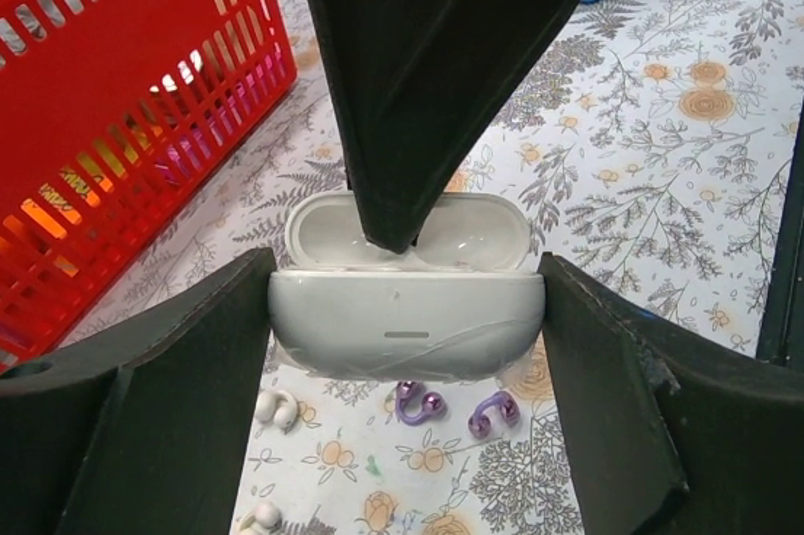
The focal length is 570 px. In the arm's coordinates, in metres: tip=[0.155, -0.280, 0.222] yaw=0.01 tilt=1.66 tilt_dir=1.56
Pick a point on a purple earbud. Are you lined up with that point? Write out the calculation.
Purple earbud: at (503, 401)
Spot straight below the gripper: (495, 509)
Error right in the image ≈ 0.011 m
Error up in the image ≈ 0.048 m
Image right, in the arm's axes = (cos(yaw), sin(yaw)) = (cos(0.01), sin(0.01)) = (1.000, 0.010)
Image up, in the arm's axes = (-sin(yaw), cos(yaw)) = (-0.010, 1.000)
Move = error right × image right + error up × image up = 0.011 × (1.000, 0.010) + 0.048 × (-0.010, 1.000) = (0.011, 0.048) m
Goal = tip + move = (0.155, -0.280) + (0.011, 0.048) = (0.166, -0.232) m
Length of the move = √(0.011² + 0.048²) = 0.049 m
Lined up (within 0.02 m)? 0.049 ≥ 0.02, so no
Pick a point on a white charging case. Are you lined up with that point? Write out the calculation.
White charging case: at (448, 308)
Spot straight below the gripper: (495, 509)
Error right in the image ≈ 0.011 m (measured parallel to the ground, though from here the point appears left of the landing spot)
Error up in the image ≈ -0.020 m (measured parallel to the ground, though from here the point appears above the landing spot)
Image right, in the arm's axes = (cos(yaw), sin(yaw)) = (cos(0.01), sin(0.01)) = (1.000, 0.010)
Image up, in the arm's axes = (-sin(yaw), cos(yaw)) = (-0.010, 1.000)
Move = error right × image right + error up × image up = 0.011 × (1.000, 0.010) + (-0.020) × (-0.010, 1.000) = (0.011, -0.020) m
Goal = tip + move = (0.155, -0.280) + (0.011, -0.020) = (0.166, -0.300) m
Length of the move = √(0.011² + (-0.020)²) = 0.023 m
Lined up (within 0.02 m)? 0.023 ≥ 0.02, so no
